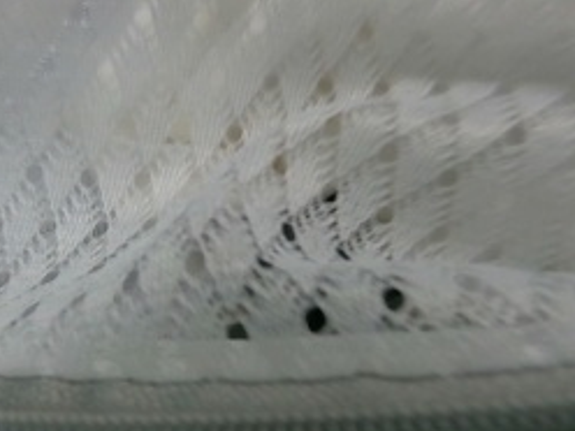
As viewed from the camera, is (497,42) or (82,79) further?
(82,79)

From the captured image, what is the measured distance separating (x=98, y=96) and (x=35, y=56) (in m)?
0.029

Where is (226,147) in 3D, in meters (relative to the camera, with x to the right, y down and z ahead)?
(-0.014, -0.016, 0.114)

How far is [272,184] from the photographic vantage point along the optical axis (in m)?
0.105

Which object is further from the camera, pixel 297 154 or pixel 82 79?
pixel 82 79

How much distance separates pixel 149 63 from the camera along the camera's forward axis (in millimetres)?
128

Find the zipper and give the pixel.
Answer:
[251,411]

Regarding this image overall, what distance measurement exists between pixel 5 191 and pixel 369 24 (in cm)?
10.4

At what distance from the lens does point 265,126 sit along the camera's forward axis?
0.114 metres

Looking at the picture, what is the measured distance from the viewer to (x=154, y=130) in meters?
0.124

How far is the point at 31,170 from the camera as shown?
0.434ft

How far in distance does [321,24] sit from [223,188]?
45 millimetres

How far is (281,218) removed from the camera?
9.9cm

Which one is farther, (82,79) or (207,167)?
(82,79)

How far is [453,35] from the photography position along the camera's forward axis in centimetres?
11.4

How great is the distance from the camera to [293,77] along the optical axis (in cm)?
11.6

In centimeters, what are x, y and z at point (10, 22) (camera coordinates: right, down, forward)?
(-8.5, -5.9, 14.6)
